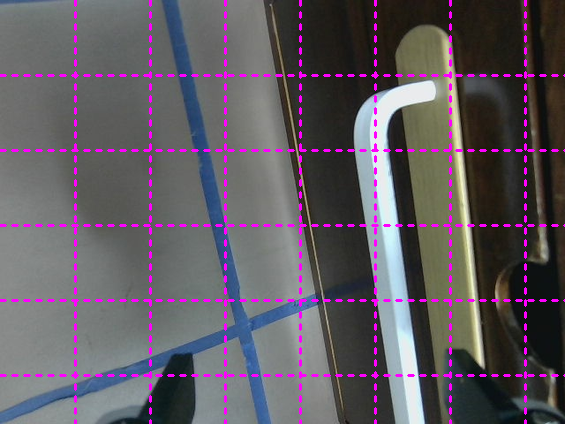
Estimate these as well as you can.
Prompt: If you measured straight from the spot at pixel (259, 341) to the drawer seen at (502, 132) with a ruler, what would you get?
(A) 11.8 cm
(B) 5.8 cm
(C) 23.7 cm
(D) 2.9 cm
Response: C

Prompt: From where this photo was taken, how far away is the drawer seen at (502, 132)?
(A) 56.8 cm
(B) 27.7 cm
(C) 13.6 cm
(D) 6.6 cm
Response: C

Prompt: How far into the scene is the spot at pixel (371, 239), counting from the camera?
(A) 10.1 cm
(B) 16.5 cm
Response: B

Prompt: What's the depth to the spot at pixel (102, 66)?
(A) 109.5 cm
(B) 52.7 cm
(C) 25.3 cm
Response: C

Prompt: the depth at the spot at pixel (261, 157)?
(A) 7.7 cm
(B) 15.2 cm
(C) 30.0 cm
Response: C

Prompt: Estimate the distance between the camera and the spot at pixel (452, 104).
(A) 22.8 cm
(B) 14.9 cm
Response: B

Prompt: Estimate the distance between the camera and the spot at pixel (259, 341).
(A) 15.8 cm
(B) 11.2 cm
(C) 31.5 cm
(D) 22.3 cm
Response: C

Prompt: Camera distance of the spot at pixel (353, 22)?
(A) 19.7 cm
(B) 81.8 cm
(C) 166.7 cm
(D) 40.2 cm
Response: A

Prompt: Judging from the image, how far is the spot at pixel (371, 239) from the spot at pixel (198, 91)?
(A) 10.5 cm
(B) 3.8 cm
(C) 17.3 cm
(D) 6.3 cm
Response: C

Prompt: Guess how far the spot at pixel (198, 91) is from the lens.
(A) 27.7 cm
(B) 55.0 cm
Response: A

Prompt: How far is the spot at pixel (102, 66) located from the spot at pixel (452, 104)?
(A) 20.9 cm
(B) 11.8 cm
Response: A

